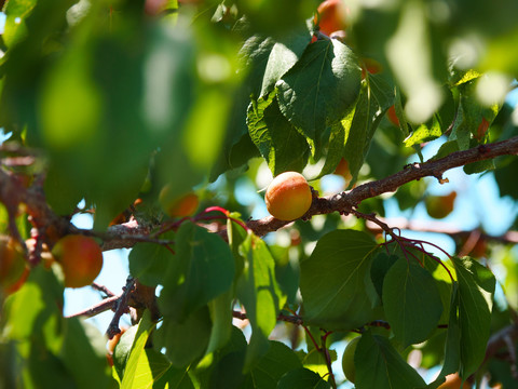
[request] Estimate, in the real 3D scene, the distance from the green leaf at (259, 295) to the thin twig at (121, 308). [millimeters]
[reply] Close to 218 mm.
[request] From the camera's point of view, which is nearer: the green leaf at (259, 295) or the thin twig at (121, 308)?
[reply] The green leaf is the nearer one.
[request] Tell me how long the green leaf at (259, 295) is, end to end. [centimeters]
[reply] About 9.3 cm, I think.
